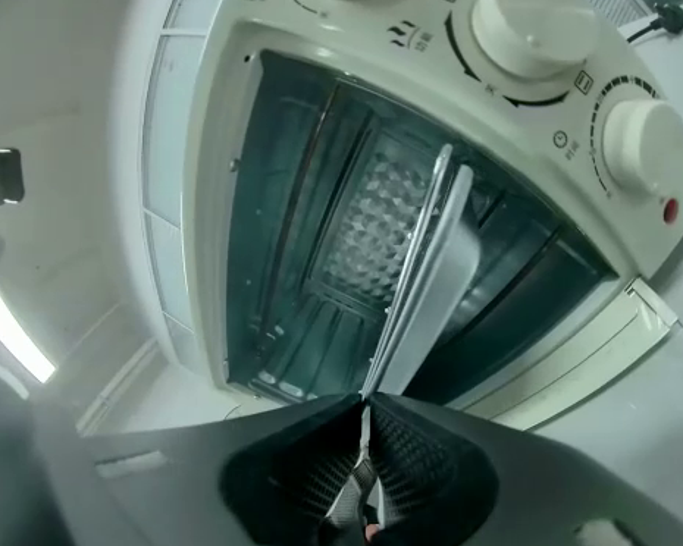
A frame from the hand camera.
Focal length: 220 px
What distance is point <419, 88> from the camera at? 2.4 in
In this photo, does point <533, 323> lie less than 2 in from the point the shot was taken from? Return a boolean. false
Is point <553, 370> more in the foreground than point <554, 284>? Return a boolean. true
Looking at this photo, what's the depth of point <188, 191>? 4.1 in
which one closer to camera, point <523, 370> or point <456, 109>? point <456, 109>
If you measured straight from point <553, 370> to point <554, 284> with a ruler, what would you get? 2.6 in
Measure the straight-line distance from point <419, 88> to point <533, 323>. 6.8 in
